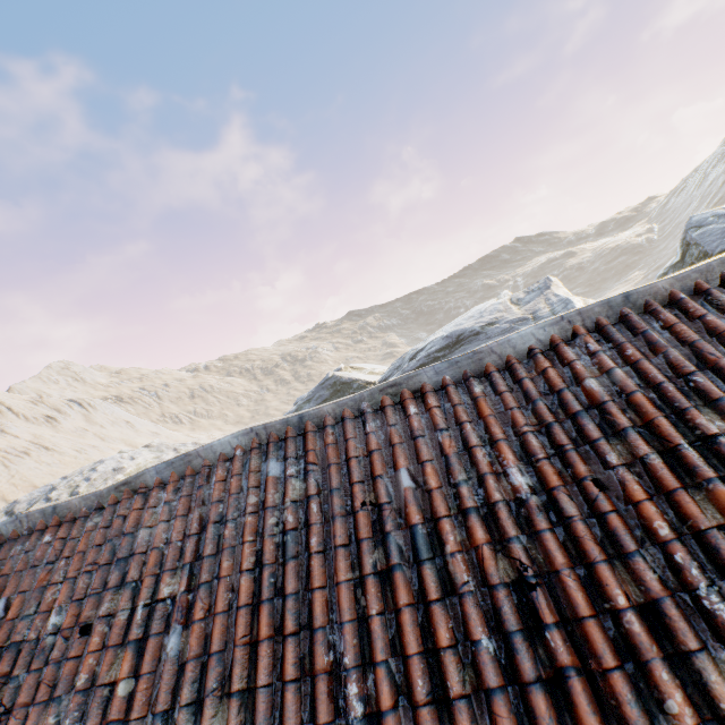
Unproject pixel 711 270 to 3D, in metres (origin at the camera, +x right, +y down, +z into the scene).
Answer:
(2.70, -0.71, 2.80)

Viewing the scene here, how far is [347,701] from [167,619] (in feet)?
5.09

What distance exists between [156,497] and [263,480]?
3.91 feet

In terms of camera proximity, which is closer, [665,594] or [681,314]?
[665,594]

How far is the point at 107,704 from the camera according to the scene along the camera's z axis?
2465 mm

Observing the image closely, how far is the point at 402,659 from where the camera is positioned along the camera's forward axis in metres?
2.03

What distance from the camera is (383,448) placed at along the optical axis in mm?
2957

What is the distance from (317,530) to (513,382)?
1.91m

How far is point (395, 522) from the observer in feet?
8.25

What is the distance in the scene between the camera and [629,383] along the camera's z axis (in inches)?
98.3

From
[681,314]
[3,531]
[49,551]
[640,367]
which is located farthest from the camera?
[3,531]

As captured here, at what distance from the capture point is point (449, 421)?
9.51 feet

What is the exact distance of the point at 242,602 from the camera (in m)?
2.50

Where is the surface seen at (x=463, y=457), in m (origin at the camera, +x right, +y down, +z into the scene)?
(0.75, 0.70, 2.67)

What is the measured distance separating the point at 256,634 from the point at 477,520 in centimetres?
163

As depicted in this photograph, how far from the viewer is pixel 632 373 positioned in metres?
2.59

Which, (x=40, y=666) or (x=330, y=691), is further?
(x=40, y=666)

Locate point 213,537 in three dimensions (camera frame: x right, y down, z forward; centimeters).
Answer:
(-121, 142, 295)

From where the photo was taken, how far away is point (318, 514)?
2.75 meters

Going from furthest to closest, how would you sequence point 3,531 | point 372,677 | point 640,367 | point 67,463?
point 67,463
point 3,531
point 640,367
point 372,677

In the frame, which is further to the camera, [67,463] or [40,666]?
[67,463]

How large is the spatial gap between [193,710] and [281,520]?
1167 millimetres

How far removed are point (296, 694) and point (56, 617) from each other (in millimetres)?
2393
